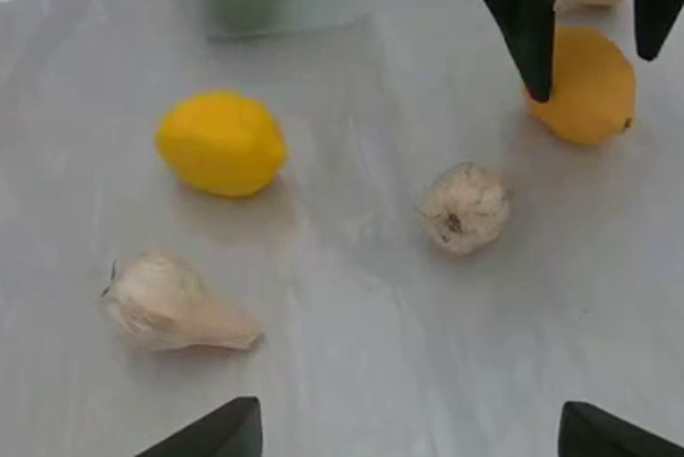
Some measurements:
**Question:** If x increases rightward in the image, is the image x of the garlic bulb at <464, 206> minus the image x of the lemon at <219, 135> positive or negative?
**Answer:** Positive

**Question:** If the wrist rolled 180 degrees so the camera is upside down, would the garlic bulb at <464, 206> show up to the left or right of the lemon at <219, 135>?
**Answer:** Left

